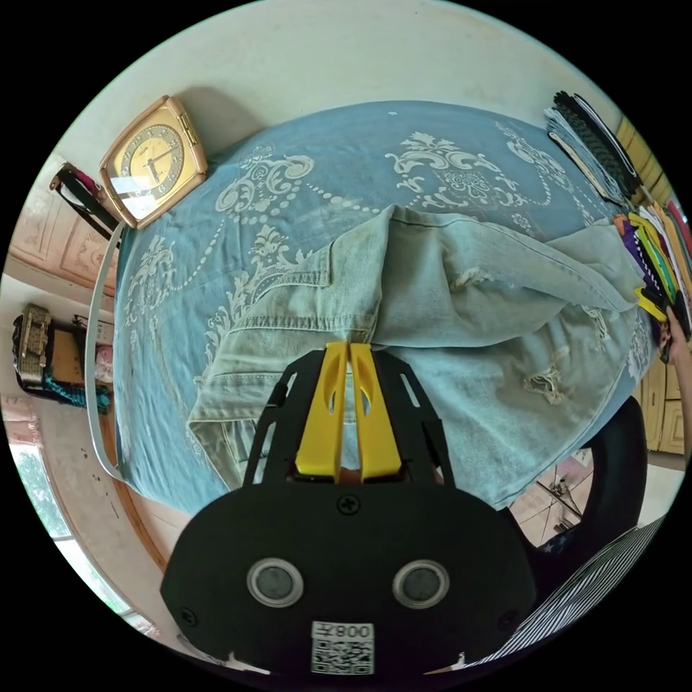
[INFO] the spot at pixel (x=244, y=200) camera range: 38 cm
[INFO] the spot at pixel (x=200, y=350) to the spot at pixel (x=220, y=467) straight line: 23 cm
[INFO] straight-line distance the spot at pixel (x=287, y=236) to the spot at pixel (x=281, y=310): 21 cm
[INFO] the spot at pixel (x=287, y=236)/the spot at pixel (x=281, y=310) farther from lens: The spot at pixel (x=287, y=236)
[INFO] camera-nearest of the spot at pixel (x=437, y=385) and the spot at pixel (x=200, y=350): The spot at pixel (x=437, y=385)
[INFO] the spot at pixel (x=446, y=507) to the spot at pixel (x=244, y=200) dist: 62 cm
